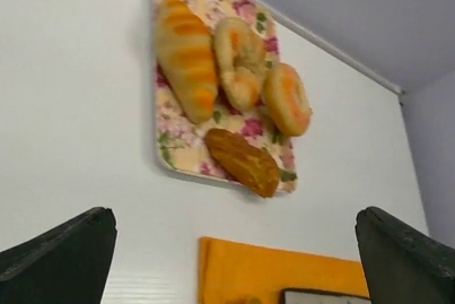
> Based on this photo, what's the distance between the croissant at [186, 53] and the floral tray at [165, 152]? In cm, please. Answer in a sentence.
Measured in 3D, the distance from the croissant at [186, 53] to the floral tray at [165, 152] is 10.8 centimeters.
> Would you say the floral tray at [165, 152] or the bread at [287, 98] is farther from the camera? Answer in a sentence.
Comparing the floral tray at [165, 152] with the bread at [287, 98], the object at greater depth is the bread.
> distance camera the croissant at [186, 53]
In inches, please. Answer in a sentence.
From the lens, the croissant at [186, 53] is about 18.6 inches away.
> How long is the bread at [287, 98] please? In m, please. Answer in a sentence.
In the real world, the longest dimension of the bread at [287, 98] is about 0.099 meters.
